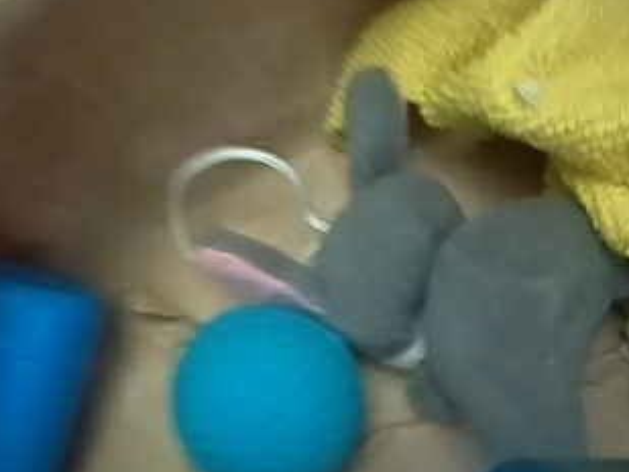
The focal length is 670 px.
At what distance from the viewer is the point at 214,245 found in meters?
0.141

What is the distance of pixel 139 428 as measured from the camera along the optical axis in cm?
16.2

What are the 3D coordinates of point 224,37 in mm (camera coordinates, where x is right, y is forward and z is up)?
(-20, 159, 46)

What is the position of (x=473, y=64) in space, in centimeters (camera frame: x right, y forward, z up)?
(2.9, 13.3, 3.2)

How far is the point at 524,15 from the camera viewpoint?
133 mm

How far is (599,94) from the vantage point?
0.119 meters

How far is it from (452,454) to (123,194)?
10.2cm

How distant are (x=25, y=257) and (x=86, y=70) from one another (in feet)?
0.175

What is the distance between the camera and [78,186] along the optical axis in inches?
6.51

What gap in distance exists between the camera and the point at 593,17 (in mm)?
129

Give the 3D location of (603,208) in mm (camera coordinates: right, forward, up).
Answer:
(50, 126, 5)

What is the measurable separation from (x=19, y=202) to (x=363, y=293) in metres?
0.087

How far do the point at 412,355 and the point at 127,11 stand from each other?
9.3 cm

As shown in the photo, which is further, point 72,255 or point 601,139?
point 72,255

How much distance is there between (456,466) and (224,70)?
108mm

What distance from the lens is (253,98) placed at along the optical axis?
173 millimetres

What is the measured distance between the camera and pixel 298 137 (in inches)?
7.13

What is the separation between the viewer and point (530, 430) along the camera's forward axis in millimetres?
123

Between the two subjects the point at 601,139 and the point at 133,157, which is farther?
the point at 133,157

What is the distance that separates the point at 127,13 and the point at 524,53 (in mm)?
78
